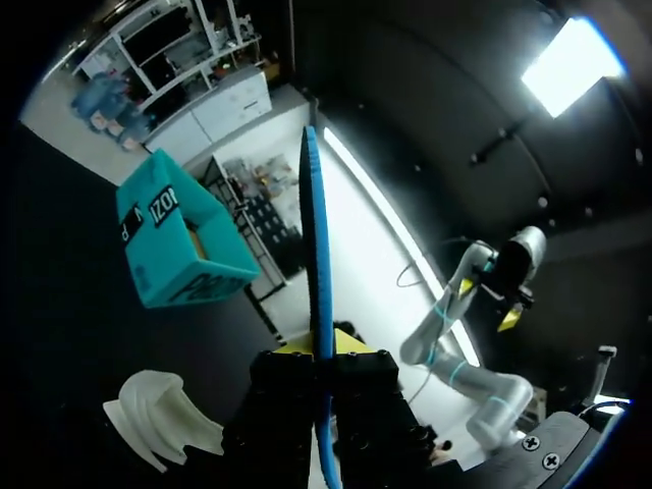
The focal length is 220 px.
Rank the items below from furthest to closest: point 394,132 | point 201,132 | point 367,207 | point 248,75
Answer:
1. point 367,207
2. point 394,132
3. point 201,132
4. point 248,75

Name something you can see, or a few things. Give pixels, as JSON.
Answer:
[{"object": "shoe", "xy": [164, 418]}, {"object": "insole", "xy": [317, 234]}]

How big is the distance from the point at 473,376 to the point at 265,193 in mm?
3239

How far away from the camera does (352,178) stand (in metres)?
3.593

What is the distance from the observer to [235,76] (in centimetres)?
199.6

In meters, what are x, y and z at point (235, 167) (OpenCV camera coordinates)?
(-1.560, -1.415, 3.273)

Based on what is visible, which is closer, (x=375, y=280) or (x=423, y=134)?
(x=423, y=134)

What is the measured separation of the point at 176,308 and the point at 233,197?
293.1 centimetres

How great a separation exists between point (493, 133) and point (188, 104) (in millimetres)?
3580

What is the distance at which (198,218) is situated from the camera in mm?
636

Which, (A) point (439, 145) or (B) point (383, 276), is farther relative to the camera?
(B) point (383, 276)

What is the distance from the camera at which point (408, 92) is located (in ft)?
6.943

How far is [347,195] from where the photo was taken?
11.560 feet

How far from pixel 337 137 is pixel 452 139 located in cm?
173.5

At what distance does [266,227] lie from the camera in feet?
9.469

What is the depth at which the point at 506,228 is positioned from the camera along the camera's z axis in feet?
6.698

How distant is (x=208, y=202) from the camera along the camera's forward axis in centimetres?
60.2

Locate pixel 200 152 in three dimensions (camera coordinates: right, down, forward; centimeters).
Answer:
(-200.1, -154.5, 272.3)
